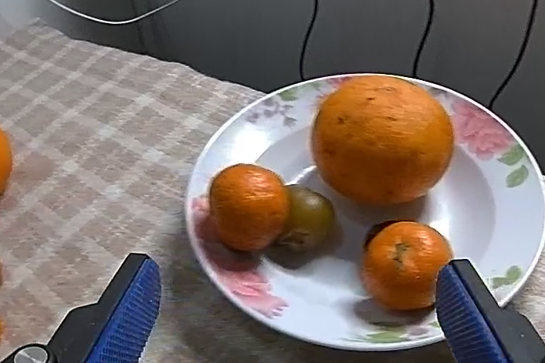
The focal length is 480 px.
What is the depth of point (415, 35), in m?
0.401
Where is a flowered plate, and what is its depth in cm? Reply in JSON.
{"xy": [490, 202], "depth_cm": 22.7}
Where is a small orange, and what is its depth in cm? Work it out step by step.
Location: (404, 258)
Endpoints: (386, 307), (421, 223)
Apparent size = √((421 − 386)² + (307 − 223)²) = 91 px
True size ≈ 3.6 cm
Depth = focal length × true size / apparent size = 480 × 3.6 / 91 = 19.0 cm
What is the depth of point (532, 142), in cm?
39.7
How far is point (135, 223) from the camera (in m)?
0.258
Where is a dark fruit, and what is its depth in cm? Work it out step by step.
Location: (310, 220)
Endpoints: (302, 251), (312, 191)
Apparent size = √((312 − 302)² + (251 − 191)²) = 61 px
True size ≈ 2.9 cm
Depth = focal length × true size / apparent size = 480 × 2.9 / 61 = 22.8 cm
